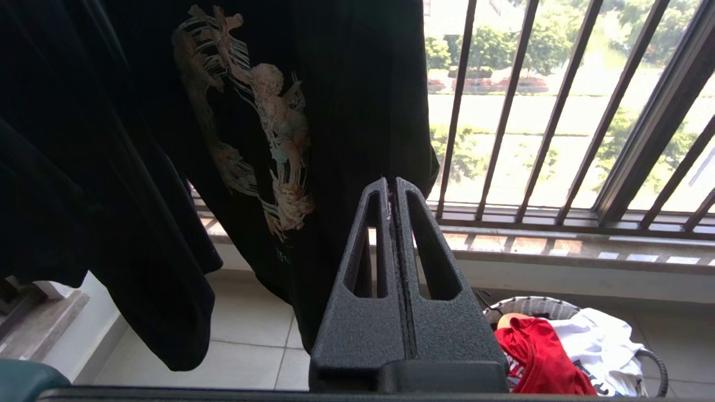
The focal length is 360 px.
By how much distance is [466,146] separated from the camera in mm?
1095

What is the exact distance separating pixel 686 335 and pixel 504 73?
112.9cm

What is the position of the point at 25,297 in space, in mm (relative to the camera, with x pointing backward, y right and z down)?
(-1051, -958, 264)

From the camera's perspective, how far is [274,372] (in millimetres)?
1219

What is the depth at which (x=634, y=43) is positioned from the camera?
2.761 feet

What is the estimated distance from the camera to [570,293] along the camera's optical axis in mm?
1298

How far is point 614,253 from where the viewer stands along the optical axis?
1.170 m

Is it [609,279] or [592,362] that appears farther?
[609,279]

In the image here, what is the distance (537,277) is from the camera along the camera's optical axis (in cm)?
125.5

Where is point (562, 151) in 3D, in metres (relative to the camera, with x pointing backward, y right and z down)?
(-1.060, 0.607, -0.163)

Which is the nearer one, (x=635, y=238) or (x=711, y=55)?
(x=711, y=55)

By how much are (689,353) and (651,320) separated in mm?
130

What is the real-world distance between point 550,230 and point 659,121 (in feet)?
1.400

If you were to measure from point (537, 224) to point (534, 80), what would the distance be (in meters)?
0.489

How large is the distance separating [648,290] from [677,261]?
15.8cm

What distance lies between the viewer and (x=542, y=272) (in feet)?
4.037

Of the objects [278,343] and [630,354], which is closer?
[630,354]

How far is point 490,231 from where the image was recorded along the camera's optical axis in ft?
4.027

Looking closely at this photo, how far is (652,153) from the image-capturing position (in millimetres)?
993

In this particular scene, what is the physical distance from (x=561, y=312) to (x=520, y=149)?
47.3cm

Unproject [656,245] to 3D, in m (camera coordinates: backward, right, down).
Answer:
(-1.189, 0.996, 0.128)
